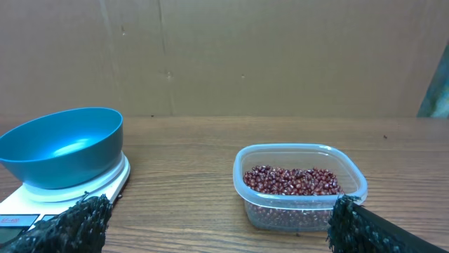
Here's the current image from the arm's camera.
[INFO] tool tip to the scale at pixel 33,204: 354 mm
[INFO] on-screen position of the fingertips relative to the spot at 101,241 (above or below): above
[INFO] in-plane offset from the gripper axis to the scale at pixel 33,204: left: 267 mm, down: 161 mm
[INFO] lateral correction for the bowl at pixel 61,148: left
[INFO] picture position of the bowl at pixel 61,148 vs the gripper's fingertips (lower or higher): higher
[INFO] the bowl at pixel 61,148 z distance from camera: 402 mm
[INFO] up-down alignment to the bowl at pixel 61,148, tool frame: down: 134 mm
